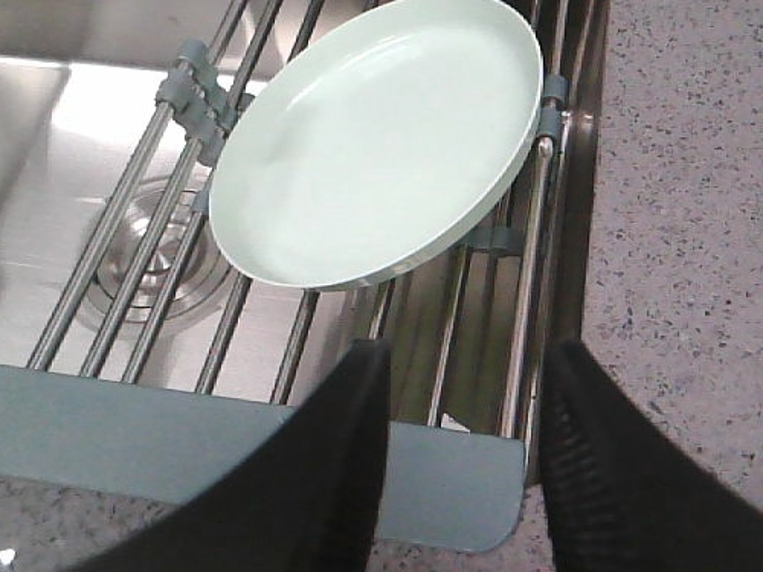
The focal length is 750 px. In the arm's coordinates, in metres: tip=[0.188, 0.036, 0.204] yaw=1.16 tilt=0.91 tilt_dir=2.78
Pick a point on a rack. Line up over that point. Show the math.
Rack: at (136, 437)
Spot straight below the gripper: (483, 514)
Gap right in the image ≈ -0.113 m
Gap up in the image ≈ 0.025 m
Image right, in the arm's axes = (cos(yaw), sin(yaw)) = (cos(1.16), sin(1.16)) = (0.399, 0.917)
Image up, in the arm's axes = (-sin(yaw), cos(yaw)) = (-0.917, 0.399)
Move = gap right × image right + gap up × image up = -0.113 × (0.399, 0.917) + 0.025 × (-0.917, 0.399) = (-0.068, -0.094) m
Goal = tip + move = (0.188, 0.036) + (-0.068, -0.094) = (0.120, -0.058) m
Distance to move = √((-0.068)² + (-0.094)²) = 0.116 m
Already lined up (within 0.02 m)? 0.116 ≥ 0.02, so no
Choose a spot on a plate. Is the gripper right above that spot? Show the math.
Plate: at (380, 139)
Spot straight below the gripper: (483, 514)
Gap right in the image ≈ -0.052 m
Gap up in the image ≈ 0.188 m
Image right, in the arm's axes = (cos(yaw), sin(yaw)) = (cos(1.16), sin(1.16)) = (0.399, 0.917)
Image up, in the arm's axes = (-sin(yaw), cos(yaw)) = (-0.917, 0.399)
Move = gap right × image right + gap up × image up = -0.052 × (0.399, 0.917) + 0.188 × (-0.917, 0.399) = (-0.193, 0.027) m
Goal = tip + move = (0.188, 0.036) + (-0.193, 0.027) = (-0.005, 0.063) m
Distance to move = √((-0.193)² + 0.027²) = 0.195 m
Lined up (within 0.02 m)? 0.195 ≥ 0.02, so no
